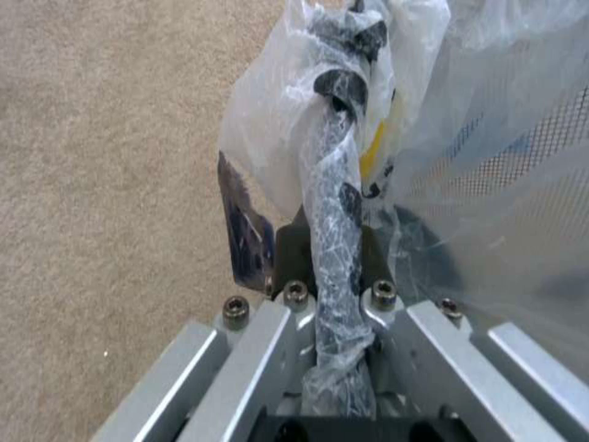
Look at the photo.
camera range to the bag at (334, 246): 0.106 m
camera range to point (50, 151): 0.321 m
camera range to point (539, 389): 0.068 m
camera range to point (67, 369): 0.273 m
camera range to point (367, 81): 0.116 m
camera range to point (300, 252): 0.120 m
